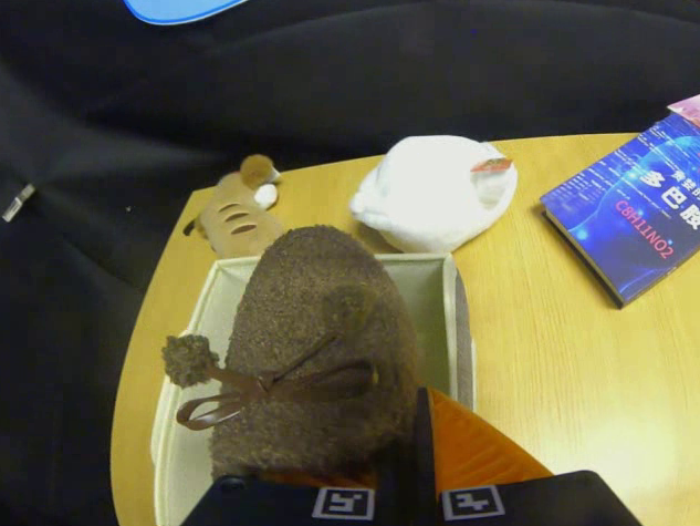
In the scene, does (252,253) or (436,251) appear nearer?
(436,251)

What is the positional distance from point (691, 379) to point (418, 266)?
0.328 meters

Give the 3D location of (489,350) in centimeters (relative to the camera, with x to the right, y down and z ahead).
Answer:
(13.8, 10.4, 33.8)

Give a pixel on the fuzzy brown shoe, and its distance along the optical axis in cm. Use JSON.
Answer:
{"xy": [317, 343], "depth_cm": 12.8}

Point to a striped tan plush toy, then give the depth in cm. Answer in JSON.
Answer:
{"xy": [239, 216], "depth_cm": 50.3}

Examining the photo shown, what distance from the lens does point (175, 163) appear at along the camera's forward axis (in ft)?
2.203

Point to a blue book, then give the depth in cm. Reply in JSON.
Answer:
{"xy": [648, 216], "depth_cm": 29.4}

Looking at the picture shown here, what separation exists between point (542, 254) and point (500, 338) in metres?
0.130

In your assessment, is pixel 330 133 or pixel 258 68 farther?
pixel 330 133

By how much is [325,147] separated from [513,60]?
369 millimetres

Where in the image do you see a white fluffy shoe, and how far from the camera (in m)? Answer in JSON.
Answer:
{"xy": [431, 192], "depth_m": 0.343}

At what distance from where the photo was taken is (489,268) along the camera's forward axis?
1.294 ft

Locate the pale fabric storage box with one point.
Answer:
(456,321)

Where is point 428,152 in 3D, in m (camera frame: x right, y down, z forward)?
(0.078, -0.130, 0.350)

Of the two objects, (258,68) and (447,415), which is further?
(258,68)

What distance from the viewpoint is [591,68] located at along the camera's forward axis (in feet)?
1.394

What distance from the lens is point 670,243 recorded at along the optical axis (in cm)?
26.9

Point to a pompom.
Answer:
(190, 360)

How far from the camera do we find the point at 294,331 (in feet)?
0.439

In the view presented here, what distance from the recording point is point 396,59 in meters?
0.463

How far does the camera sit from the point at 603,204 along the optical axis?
1.092ft

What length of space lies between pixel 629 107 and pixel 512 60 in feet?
0.925

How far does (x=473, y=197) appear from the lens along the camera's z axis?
1.123 feet
